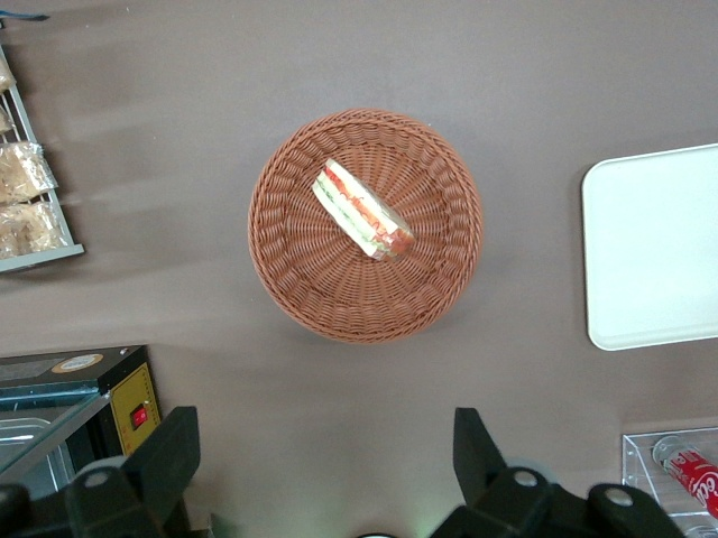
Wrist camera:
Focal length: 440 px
Comparing the sandwich @ 362,210 with the basket @ 303,269, the nearer to the camera is the sandwich.
The range from the camera to the point at 591,52 is 0.539 m.
From where the picture was taken, the point at 72,367 is about 0.582 m away.
